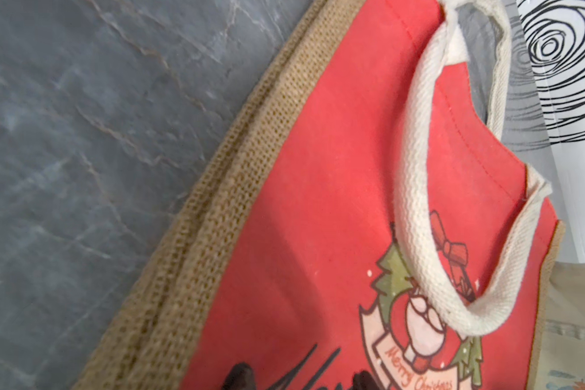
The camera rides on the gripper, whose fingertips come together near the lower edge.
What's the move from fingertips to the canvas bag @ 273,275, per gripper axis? left: 1.1 centimetres, up: 2.4 centimetres and forward: 1.9 centimetres
